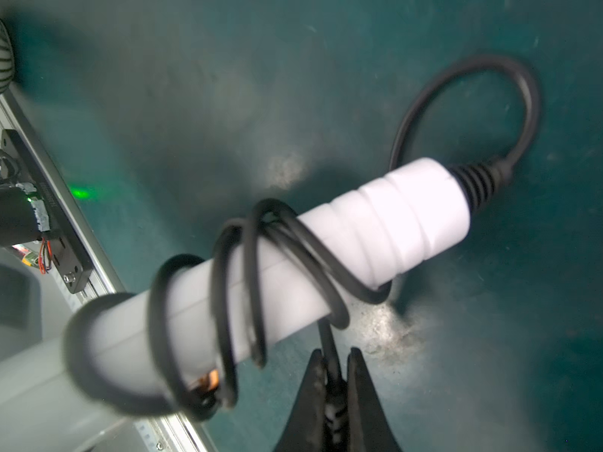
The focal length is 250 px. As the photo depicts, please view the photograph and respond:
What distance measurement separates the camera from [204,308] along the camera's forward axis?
7.6 cm

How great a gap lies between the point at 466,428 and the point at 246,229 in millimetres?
155

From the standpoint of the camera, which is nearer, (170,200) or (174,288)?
(174,288)

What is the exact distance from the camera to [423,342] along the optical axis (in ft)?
0.435

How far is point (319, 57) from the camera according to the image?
0.134m

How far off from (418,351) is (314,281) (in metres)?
0.099

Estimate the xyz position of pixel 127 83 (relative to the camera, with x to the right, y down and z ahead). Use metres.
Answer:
(-0.146, -0.114, 0.234)

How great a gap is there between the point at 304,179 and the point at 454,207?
91 mm

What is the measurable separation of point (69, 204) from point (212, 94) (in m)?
0.273

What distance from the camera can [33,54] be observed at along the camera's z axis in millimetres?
322

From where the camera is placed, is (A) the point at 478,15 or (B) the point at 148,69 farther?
(B) the point at 148,69

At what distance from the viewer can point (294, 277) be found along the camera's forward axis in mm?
78

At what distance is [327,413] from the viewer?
0.245 feet

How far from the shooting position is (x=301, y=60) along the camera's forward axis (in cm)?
14.0

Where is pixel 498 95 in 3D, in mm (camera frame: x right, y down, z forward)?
(81, -50, 94)

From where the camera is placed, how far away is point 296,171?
6.16 inches
